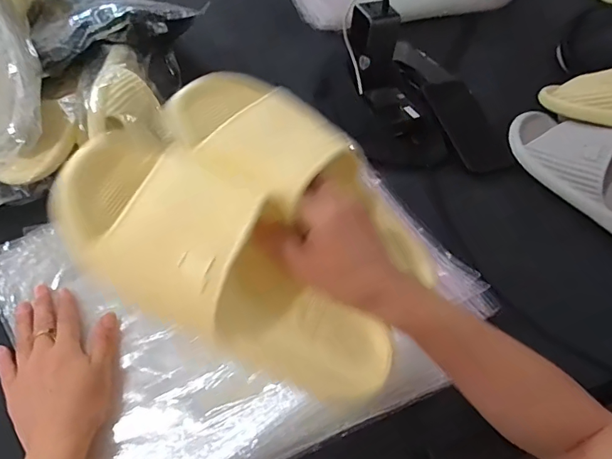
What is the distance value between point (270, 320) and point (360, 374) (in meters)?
0.08

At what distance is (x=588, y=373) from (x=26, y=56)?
0.64 metres

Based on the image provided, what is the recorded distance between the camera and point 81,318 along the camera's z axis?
42.9 centimetres

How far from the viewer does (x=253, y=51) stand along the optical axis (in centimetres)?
81.1

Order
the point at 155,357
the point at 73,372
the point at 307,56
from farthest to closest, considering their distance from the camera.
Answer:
the point at 307,56
the point at 155,357
the point at 73,372

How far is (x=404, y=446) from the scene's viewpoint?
1.13 metres

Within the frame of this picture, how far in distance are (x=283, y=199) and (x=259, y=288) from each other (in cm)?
6.5

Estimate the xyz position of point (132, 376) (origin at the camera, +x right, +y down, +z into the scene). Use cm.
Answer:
(-15.4, 13.1, 39.9)

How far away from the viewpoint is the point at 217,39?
83.4 centimetres

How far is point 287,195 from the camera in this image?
1.047ft

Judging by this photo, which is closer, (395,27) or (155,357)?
(155,357)

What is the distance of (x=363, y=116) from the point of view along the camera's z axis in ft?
2.09

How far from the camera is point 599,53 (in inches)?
26.90

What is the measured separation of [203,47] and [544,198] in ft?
2.04

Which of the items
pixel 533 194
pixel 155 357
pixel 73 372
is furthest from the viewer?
pixel 533 194

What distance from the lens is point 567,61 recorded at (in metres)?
0.75

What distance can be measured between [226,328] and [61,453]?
159 mm

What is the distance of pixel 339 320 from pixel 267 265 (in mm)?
68

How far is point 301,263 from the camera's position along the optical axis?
1.064 ft

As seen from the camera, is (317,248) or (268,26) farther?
(268,26)

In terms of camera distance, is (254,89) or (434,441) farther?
(434,441)

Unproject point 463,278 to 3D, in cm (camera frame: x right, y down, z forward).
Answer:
(16.3, 5.0, 46.7)

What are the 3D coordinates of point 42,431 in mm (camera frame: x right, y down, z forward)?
(-197, 151, 336)
